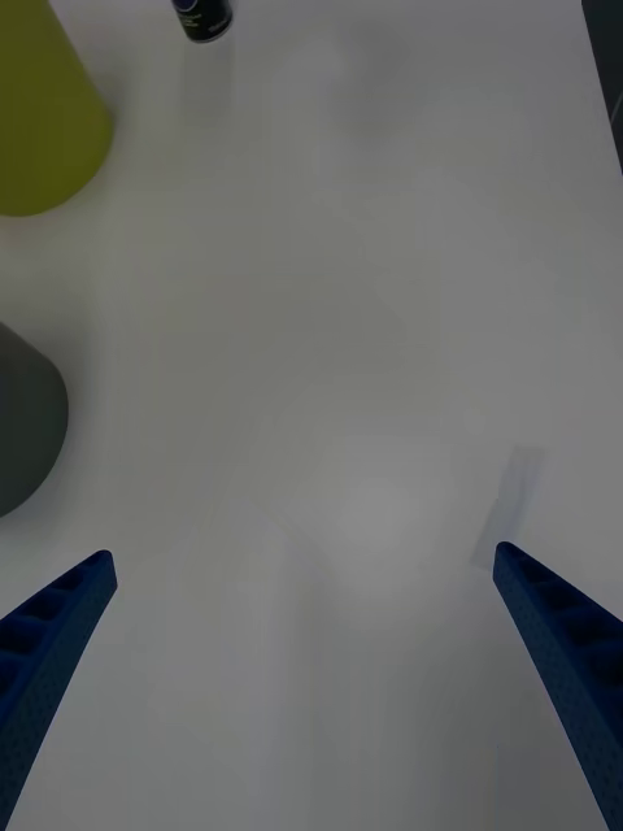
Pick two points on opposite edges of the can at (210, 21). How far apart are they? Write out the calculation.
Real span: about 5.2 cm
Edge pixels: (179, 21), (231, 21)
Apparent span = 231 - 179 = 52 px
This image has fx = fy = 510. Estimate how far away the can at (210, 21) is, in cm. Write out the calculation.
Depth = focal length * real span / apparent span = 510 * 5.2 / 52 = 51.0 cm
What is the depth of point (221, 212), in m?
0.452
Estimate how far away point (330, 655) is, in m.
0.321
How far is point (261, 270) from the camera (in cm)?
42.5
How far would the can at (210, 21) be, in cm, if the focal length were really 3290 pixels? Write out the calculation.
Depth = focal length * real span / apparent span = 3290 * 5.2 / 52 = 329.0 cm
